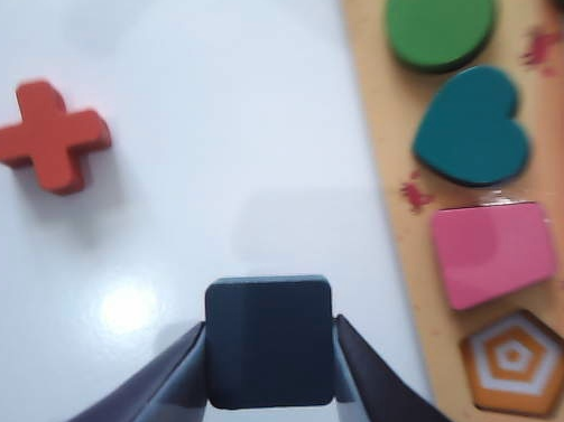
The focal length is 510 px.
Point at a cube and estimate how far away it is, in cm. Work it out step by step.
Position in the image: (269, 340)
Opposite edges: (267, 276), (271, 407)
Apparent size = sqrt((271 - 267)^2 + (407 - 276)^2) = 131 px
Actual size: about 3.0 cm
Distance = focal length * actual size / apparent size = 510 * 3.0 / 131 = 11.7 cm
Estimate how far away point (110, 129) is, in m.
0.186
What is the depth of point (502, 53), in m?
0.175
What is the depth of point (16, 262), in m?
0.184
